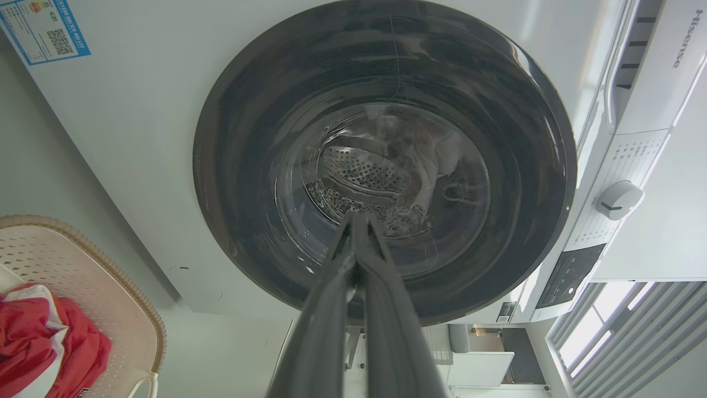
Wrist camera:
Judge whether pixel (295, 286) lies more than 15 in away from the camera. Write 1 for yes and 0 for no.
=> 1
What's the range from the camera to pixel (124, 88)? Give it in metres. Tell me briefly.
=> In this image, the depth of pixel (124, 88) is roughly 0.330 m.
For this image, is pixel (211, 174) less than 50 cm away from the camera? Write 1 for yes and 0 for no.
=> 1
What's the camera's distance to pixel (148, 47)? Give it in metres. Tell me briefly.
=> Along the camera's viewing axis, pixel (148, 47) is 0.301 m out.
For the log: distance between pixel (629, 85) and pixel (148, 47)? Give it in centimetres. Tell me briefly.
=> Measured in 3D, the distance from pixel (629, 85) to pixel (148, 47) is 56.5 cm.
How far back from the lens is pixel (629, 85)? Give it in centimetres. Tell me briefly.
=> Along the camera's viewing axis, pixel (629, 85) is 30.2 cm out.
